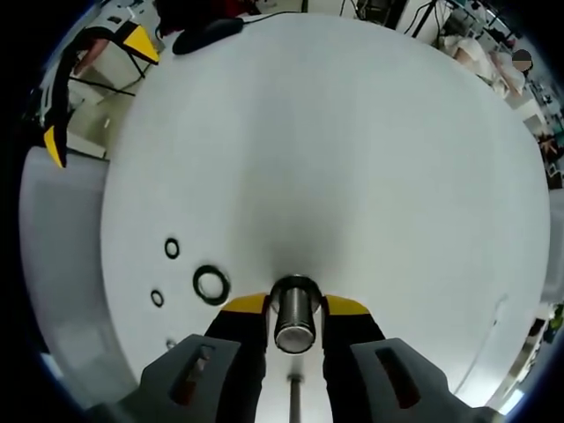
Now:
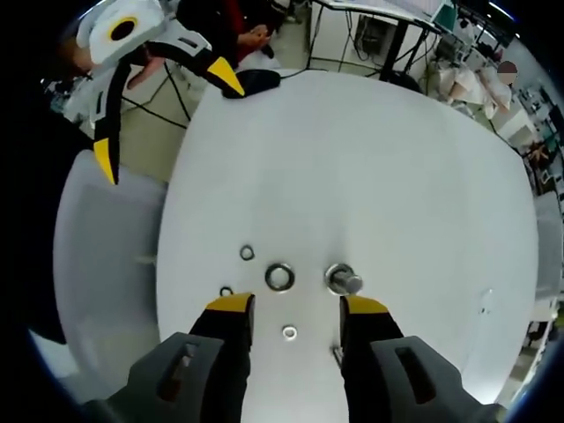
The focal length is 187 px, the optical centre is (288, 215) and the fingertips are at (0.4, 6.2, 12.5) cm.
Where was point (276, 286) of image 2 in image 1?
[207, 295]
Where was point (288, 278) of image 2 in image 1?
[222, 287]
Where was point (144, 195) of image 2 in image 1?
[89, 181]
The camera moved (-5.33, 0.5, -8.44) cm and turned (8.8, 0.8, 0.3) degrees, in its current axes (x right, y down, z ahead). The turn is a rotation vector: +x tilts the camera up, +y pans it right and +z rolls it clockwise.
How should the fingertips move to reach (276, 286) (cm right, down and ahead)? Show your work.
Match in image 1: (207, 295)
Lens distortion: too large to triangulate
Depth: about 20.7 cm
Right of the camera: about -1.4 cm
Down from the camera: about 8.3 cm
Offset = (right, down, depth) - fingertips = (-1.4, 8.3, 20.7) - (0.4, 6.2, 12.5) = (-1.8, 2.1, 8.2) cm
If I closed now, would that point be between the fingertips? no
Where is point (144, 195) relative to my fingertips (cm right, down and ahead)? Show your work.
Match in image 1: (89, 181)
Lens distortion: too large to triangulate
Depth: about 22.2 cm
Right of the camera: about -21.8 cm
Down from the camera: about -3.1 cm
Offset = (right, down, depth) - fingertips = (-21.8, -3.1, 22.2) - (0.4, 6.2, 12.5) = (-22.2, -9.3, 9.7) cm
If I closed now, would that point be between the fingertips? no
